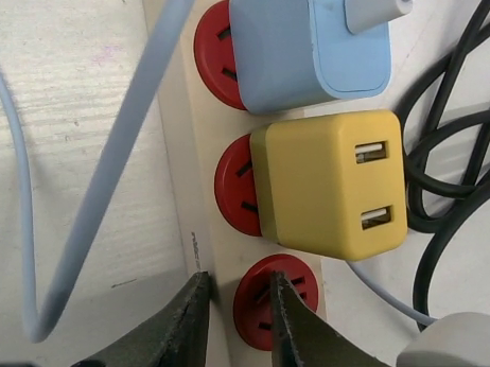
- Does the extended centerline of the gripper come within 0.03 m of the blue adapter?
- nope
